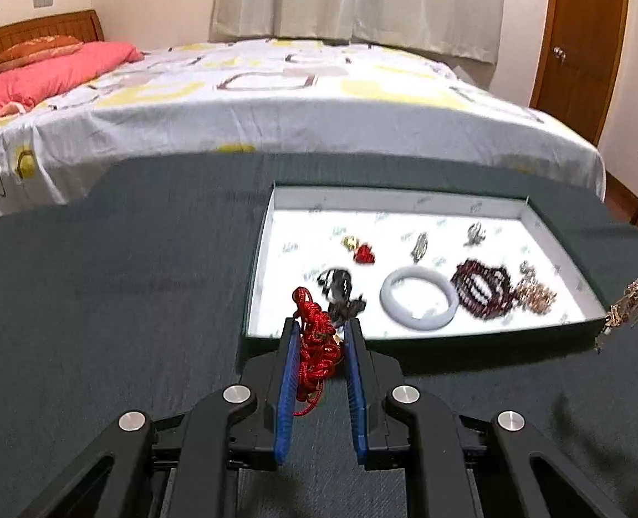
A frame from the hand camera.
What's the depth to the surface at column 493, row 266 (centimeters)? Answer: 32.9 centimeters.
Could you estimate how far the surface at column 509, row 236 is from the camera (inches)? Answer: 14.7 inches.
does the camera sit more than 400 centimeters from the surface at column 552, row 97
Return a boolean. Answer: False
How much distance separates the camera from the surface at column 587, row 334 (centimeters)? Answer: 23.9 centimeters.
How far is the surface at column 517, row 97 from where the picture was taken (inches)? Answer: 72.1 inches.
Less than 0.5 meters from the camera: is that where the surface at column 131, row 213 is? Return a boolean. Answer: True
